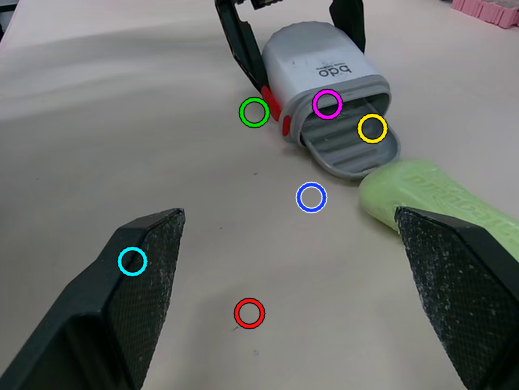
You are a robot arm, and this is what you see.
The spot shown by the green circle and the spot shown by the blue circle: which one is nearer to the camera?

spot shown by the blue circle

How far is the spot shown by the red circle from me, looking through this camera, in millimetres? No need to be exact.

120

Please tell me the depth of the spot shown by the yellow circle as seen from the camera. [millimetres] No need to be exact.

199

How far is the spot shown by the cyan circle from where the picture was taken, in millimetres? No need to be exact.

65

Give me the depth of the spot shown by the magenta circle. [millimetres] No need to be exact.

175

